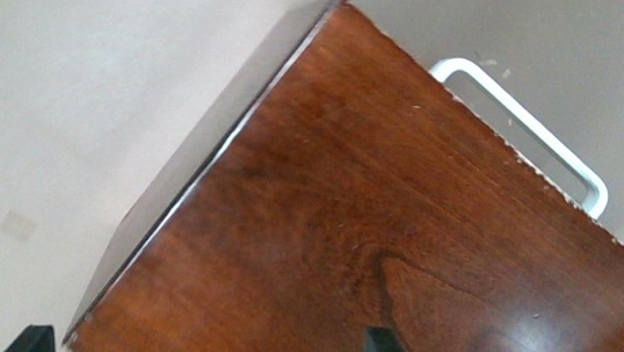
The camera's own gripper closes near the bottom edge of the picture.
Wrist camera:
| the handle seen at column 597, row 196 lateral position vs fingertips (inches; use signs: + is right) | +10 |
